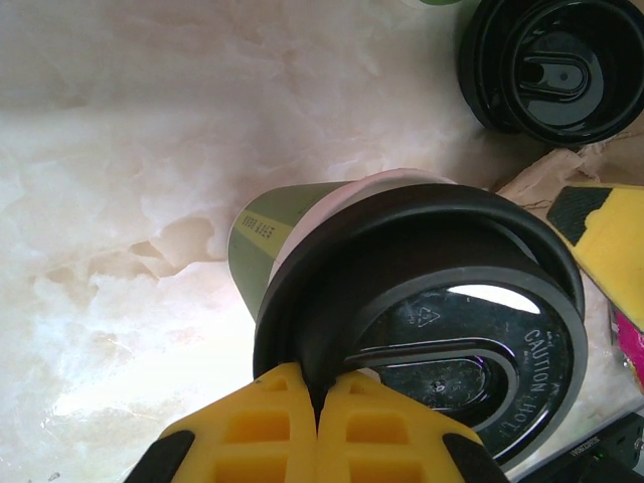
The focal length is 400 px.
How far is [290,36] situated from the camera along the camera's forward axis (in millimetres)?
201

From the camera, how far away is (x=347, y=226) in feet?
0.276

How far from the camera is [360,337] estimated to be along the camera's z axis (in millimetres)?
84

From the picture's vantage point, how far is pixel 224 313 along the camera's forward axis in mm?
215

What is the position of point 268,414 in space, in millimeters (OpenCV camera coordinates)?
(-9, 31, 72)

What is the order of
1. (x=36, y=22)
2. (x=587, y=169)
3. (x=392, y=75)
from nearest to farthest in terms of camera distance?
(x=36, y=22) → (x=392, y=75) → (x=587, y=169)

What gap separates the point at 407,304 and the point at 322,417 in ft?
0.094

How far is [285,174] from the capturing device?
214 mm

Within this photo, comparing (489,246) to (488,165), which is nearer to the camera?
(489,246)

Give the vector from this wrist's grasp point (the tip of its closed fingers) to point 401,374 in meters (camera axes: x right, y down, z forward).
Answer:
(0.020, -0.003, 0.000)

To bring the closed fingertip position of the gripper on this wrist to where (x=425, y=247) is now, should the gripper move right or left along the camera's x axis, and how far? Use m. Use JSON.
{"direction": "right", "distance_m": 0.022}

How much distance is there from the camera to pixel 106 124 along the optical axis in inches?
6.84

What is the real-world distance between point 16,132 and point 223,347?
0.454ft

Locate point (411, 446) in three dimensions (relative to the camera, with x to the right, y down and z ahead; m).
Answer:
(0.015, 0.031, 0.061)

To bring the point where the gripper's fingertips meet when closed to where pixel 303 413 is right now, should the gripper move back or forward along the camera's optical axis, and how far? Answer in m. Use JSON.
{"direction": "back", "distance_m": 0.024}

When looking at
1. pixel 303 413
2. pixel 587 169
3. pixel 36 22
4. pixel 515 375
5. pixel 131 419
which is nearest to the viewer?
pixel 303 413

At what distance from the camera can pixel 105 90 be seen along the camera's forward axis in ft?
0.562

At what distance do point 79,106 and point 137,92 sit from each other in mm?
24

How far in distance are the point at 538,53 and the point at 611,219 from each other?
15.3cm

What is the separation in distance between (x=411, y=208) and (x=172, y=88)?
0.146 meters

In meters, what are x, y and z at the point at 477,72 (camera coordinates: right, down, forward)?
(0.093, -0.099, 0.226)

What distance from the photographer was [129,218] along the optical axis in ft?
0.608

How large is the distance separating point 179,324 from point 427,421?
0.165m

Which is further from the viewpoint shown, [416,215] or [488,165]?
[488,165]

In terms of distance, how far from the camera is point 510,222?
3.50 inches

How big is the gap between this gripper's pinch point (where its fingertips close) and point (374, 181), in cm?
5.5

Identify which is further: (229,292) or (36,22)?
(229,292)
